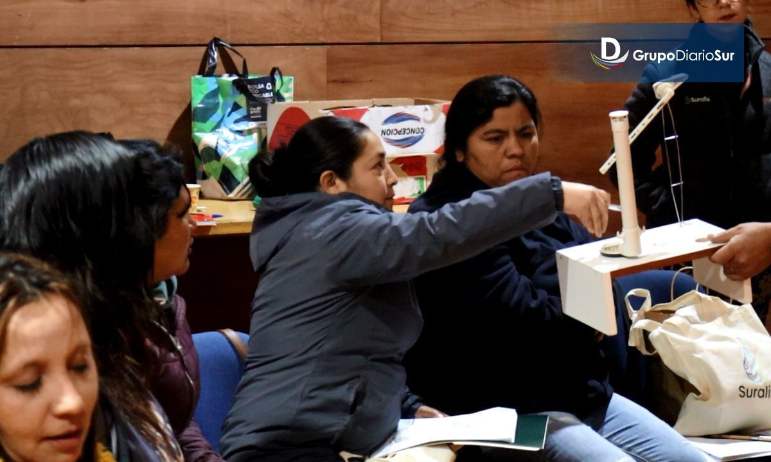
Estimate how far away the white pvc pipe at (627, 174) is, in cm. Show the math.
Edge pixels: (620, 110), (632, 257)
Actual size ~ 29.5 cm
Apparent size = sqrt((632 - 620)**2 + (257 - 110)**2) = 147 px
Focal length ~ 1910 px
Depth = focal length * actual size / apparent size = 1910 * 29.5 / 147 = 383.3 cm
